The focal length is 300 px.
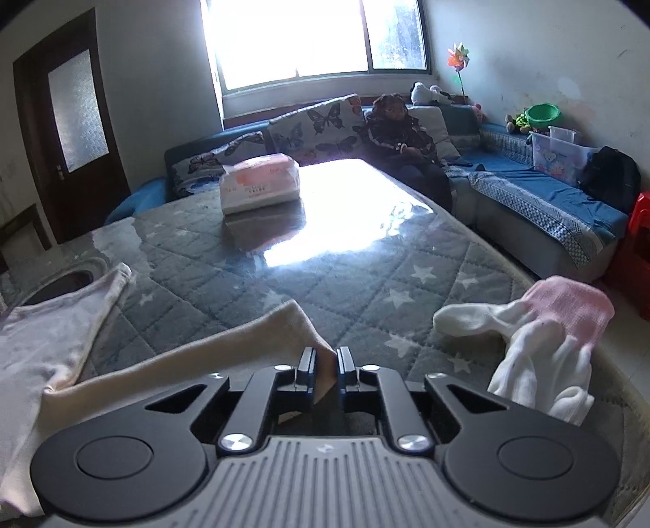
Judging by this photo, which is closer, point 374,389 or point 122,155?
point 374,389

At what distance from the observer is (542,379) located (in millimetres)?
132

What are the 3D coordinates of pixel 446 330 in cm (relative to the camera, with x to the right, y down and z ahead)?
(7.8, 3.2, 18.2)

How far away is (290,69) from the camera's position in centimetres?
224.3

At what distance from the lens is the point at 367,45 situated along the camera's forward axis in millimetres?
2222

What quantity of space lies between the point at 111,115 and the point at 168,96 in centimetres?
45.6

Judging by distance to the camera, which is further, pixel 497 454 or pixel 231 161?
pixel 231 161

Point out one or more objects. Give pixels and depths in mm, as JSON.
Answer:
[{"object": "seated child", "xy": [401, 138], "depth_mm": 1649}]

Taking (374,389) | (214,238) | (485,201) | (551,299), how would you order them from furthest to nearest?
1. (485,201)
2. (214,238)
3. (551,299)
4. (374,389)

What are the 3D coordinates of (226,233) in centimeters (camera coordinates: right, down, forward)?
(-13.1, -6.4, 38.3)

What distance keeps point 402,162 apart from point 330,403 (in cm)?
162.6

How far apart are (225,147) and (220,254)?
1.62m

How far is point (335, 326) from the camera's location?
0.21 m

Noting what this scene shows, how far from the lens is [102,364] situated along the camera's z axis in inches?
7.97

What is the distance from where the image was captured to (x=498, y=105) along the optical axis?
5.937 feet

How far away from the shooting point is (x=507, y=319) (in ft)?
0.57

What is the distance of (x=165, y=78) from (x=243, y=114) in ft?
2.34

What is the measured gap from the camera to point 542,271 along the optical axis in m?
1.15
